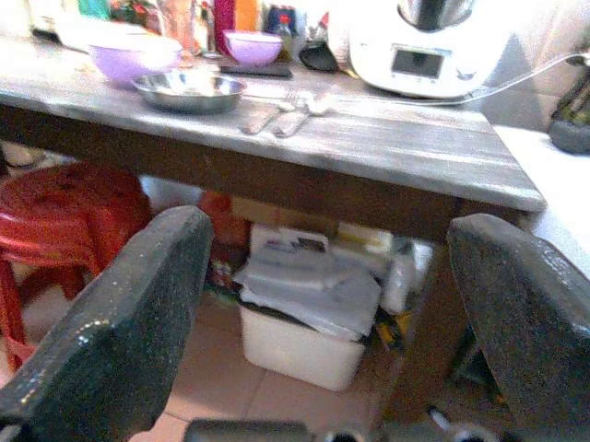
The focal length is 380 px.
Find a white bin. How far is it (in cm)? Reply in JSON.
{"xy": [300, 346], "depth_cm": 91.0}
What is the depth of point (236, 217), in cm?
112.1
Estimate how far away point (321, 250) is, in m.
1.005
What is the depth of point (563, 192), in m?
0.399
